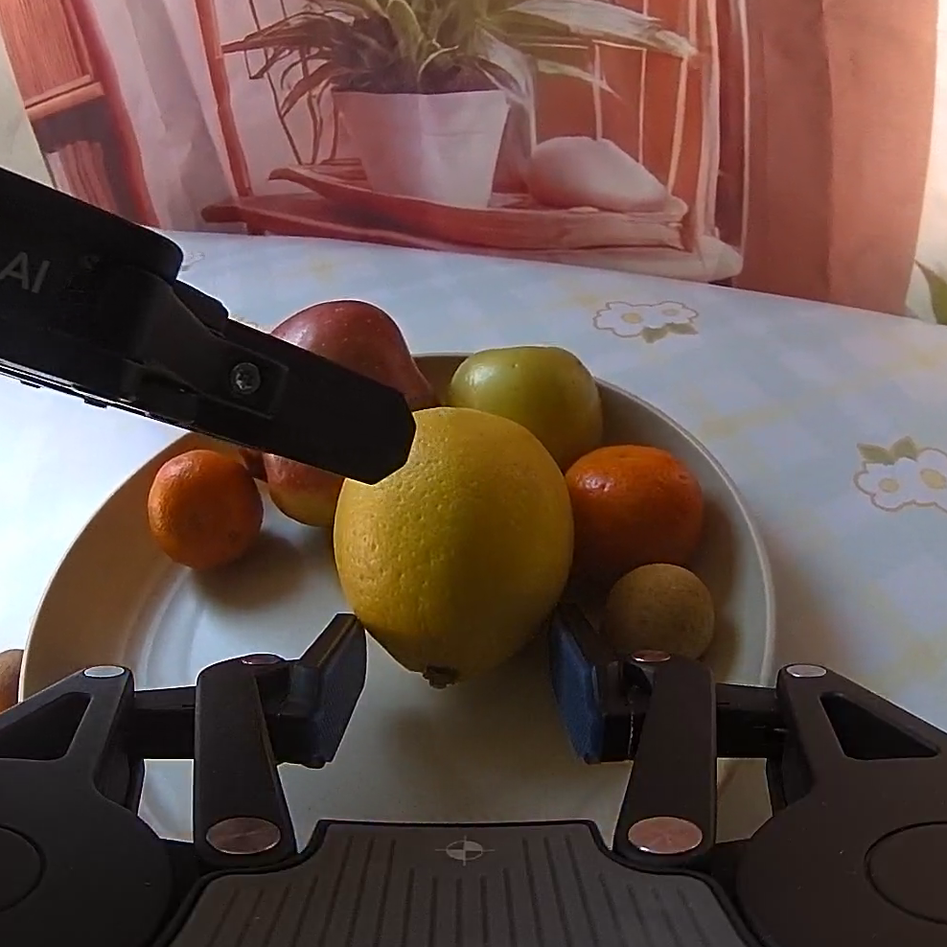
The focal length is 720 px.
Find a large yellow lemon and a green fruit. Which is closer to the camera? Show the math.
Large yellow lemon: pixel (453, 556), depth ≈ 14.2 cm
Green fruit: pixel (539, 387), depth ≈ 19.0 cm
Compare the depths: 14.2 < 19.0
Closer: large yellow lemon
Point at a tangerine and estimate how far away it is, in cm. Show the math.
Position in the image: (203, 496)
Edges: (184, 453), (223, 563)
Apparent size = √((223 − 184)² + (563 − 453)²) = 117 px
True size ≈ 3.5 cm
Distance from the camera = focal length × true size / apparent size = 720 × 3.5 / 117 = 21.5 cm
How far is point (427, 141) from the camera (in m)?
0.454
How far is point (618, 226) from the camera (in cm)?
42.8
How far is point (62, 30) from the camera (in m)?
0.523
